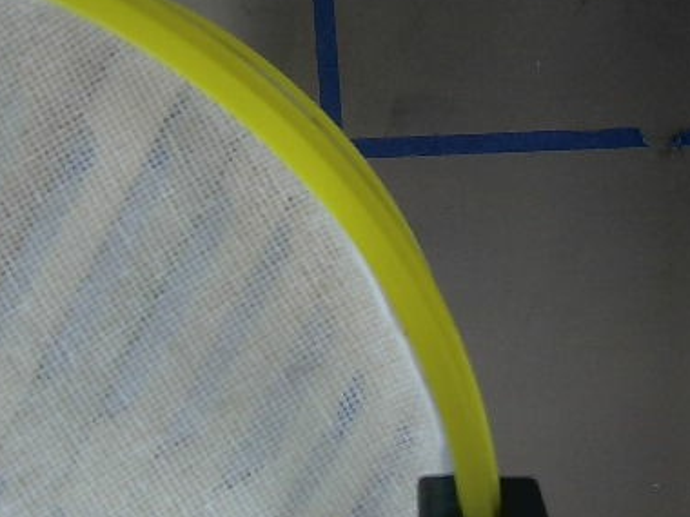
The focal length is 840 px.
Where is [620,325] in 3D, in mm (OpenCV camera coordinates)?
(142, 35, 424)

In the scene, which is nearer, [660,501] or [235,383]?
[235,383]

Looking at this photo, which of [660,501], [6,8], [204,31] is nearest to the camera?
[204,31]

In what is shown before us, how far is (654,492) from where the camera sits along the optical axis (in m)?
0.45

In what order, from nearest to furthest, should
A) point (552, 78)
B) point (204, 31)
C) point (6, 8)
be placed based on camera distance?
point (204, 31) < point (6, 8) < point (552, 78)

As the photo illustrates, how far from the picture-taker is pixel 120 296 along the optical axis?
0.19 m

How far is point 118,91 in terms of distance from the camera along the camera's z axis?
6.81 inches

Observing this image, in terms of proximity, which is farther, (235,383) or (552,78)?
(552,78)

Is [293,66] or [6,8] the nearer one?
[6,8]

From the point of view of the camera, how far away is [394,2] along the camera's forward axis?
392mm

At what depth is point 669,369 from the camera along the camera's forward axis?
428mm

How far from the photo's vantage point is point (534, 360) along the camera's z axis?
43.3cm

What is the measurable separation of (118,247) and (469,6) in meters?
0.26

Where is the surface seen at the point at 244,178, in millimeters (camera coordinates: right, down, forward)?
(-20, -16, 172)

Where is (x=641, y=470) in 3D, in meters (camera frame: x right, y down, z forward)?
(0.159, 0.114, 0.444)

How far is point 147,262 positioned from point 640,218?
0.29 m

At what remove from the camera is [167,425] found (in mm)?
191

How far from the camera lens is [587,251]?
416mm

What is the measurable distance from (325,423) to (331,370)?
1.2cm

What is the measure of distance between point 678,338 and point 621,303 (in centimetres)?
3.5

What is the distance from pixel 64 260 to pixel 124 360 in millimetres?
25

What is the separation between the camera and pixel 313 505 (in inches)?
7.44

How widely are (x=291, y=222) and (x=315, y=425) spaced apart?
46 mm
